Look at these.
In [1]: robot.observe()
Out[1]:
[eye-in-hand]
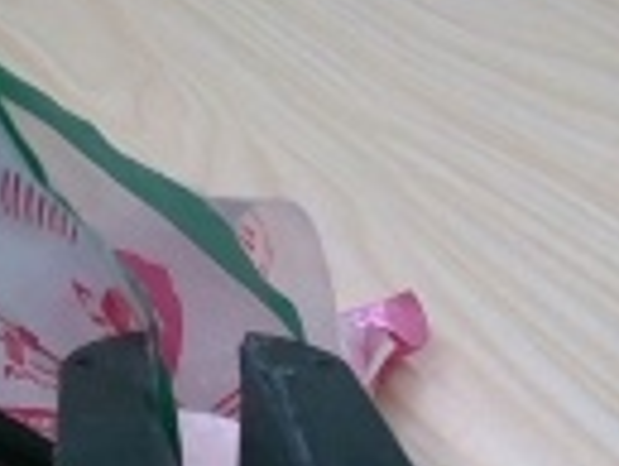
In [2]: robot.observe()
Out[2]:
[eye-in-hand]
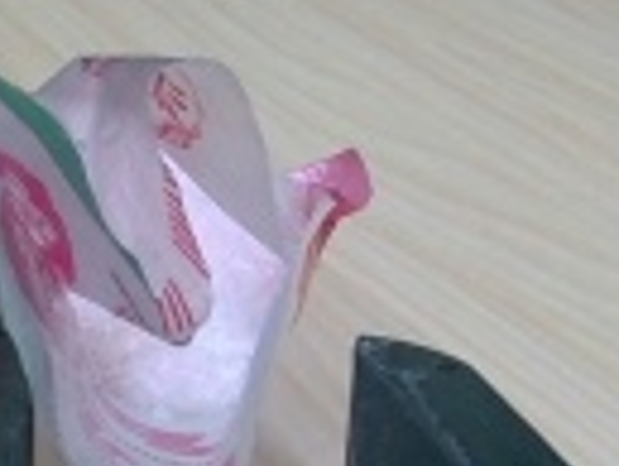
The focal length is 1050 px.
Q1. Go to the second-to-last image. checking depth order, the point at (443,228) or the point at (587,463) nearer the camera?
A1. The point at (587,463)

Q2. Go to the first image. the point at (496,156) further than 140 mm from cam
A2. Yep

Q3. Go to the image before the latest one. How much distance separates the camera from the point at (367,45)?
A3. 386 mm

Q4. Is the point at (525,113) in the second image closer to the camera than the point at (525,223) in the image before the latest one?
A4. Nope

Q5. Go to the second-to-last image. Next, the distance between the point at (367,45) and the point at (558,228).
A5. 108 mm

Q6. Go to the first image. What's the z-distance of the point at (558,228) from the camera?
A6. 315 mm

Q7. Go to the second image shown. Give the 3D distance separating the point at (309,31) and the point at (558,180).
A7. 134 mm

